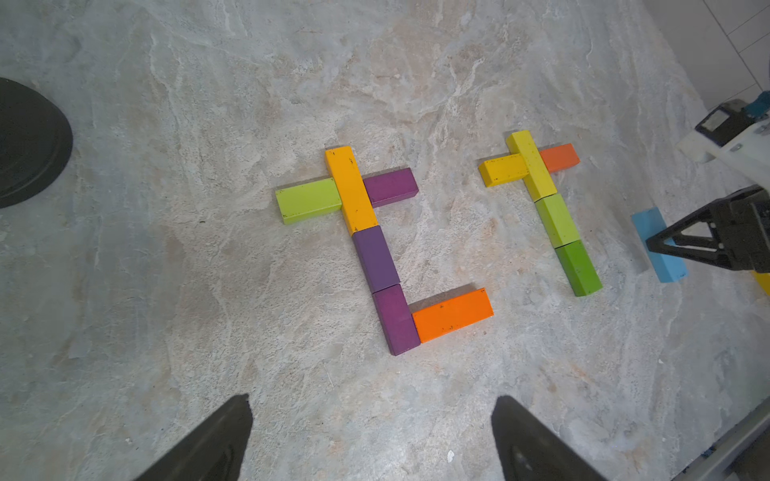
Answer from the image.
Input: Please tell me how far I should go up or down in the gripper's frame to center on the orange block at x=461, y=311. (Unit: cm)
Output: Go 8.3 cm down.
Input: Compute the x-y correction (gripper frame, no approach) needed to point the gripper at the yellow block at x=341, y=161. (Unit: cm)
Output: Move 3.5 cm left and 4.1 cm up.
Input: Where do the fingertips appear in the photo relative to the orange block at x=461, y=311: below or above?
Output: The fingertips appear below the orange block at x=461, y=311 in the photo.
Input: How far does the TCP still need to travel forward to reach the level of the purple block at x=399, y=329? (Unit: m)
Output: About 0.132 m along the axis.
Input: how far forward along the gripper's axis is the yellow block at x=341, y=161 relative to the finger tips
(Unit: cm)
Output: It's 22.8 cm.
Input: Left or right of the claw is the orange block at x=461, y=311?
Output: Going by the photo, right.
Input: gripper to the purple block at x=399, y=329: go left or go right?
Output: Right!
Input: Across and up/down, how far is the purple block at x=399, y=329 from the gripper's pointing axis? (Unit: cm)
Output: Move the gripper 2.3 cm right and 8.6 cm down.
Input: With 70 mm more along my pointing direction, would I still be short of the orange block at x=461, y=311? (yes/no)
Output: Yes.
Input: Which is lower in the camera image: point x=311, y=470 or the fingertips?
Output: Point x=311, y=470 is lower in the camera image.
